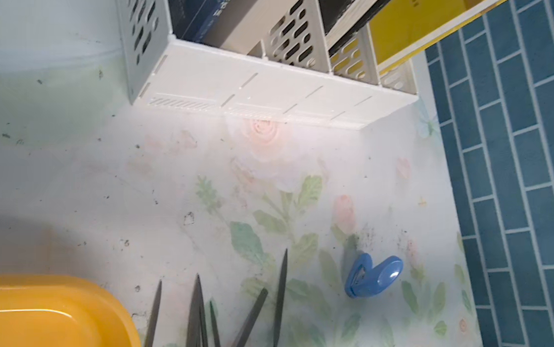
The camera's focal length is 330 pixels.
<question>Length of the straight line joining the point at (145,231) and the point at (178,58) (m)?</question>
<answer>0.132 m</answer>
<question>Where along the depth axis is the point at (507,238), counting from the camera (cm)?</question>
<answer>65.8 cm</answer>
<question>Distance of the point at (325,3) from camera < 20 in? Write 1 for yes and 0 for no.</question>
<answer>1</answer>
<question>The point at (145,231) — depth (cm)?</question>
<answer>27.1 cm</answer>
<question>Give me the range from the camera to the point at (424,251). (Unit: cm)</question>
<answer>55.9 cm</answer>
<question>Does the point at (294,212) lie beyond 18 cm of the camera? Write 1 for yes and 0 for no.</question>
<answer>1</answer>
